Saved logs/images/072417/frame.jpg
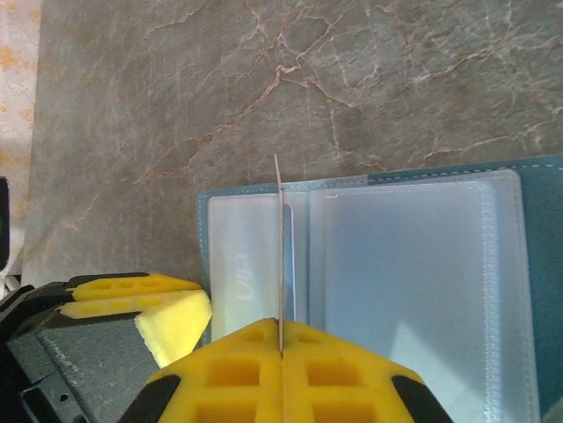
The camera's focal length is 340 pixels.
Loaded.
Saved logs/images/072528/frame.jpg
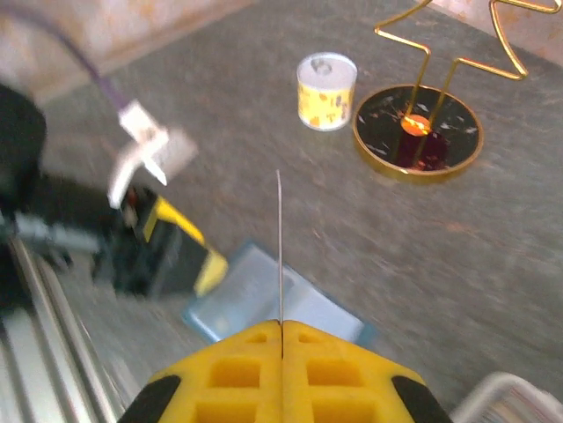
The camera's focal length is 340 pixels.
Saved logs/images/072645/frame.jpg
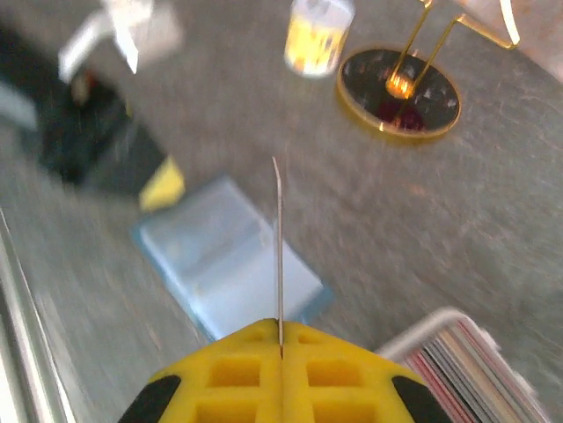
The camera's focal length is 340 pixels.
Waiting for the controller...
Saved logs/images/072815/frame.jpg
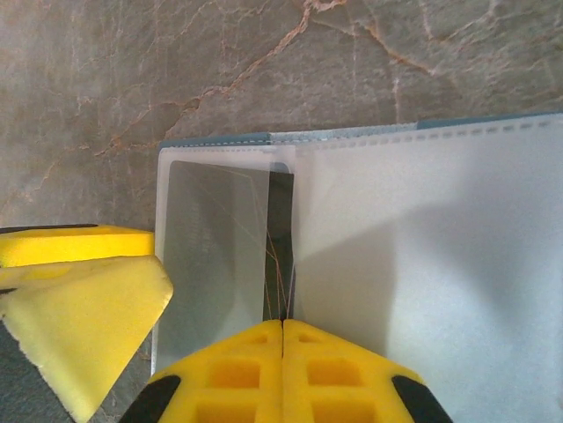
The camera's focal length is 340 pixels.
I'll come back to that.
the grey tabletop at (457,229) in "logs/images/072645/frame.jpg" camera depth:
13.8 in
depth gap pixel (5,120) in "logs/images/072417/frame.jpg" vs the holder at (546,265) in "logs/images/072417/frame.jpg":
16.2 in
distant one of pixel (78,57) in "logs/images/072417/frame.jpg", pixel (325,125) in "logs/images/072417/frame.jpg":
pixel (78,57) in "logs/images/072417/frame.jpg"
